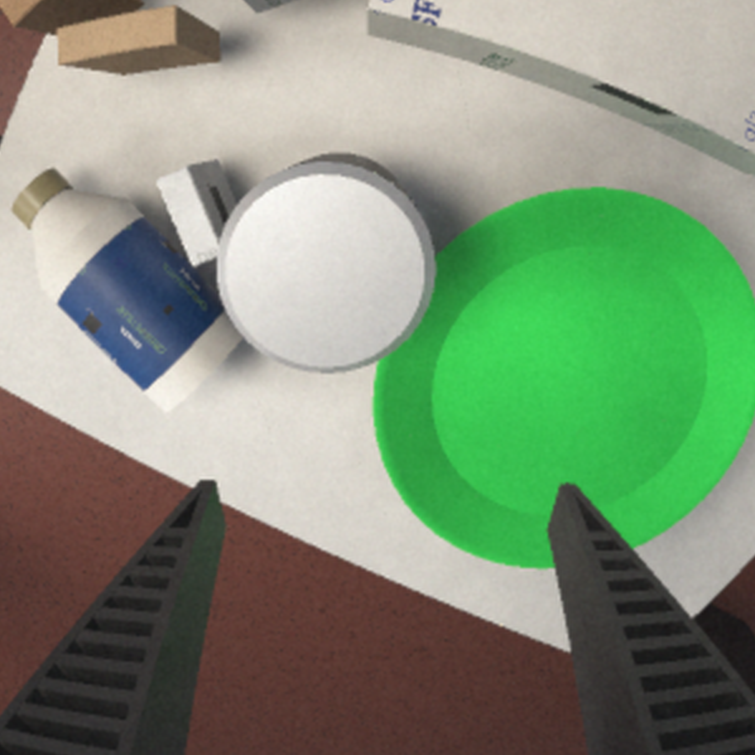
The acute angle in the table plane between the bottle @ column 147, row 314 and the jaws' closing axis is 50°.
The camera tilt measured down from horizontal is 67°.
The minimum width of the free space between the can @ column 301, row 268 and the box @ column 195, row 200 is 0.4 inches.
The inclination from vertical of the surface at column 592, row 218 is 64°.
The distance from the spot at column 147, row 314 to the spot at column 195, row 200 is 2.2 inches.
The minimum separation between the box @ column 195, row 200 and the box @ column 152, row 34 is 1.9 inches.
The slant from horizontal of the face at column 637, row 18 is 0°.
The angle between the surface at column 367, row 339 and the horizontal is 1°.
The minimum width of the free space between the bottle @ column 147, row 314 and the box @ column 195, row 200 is 0.4 inches.
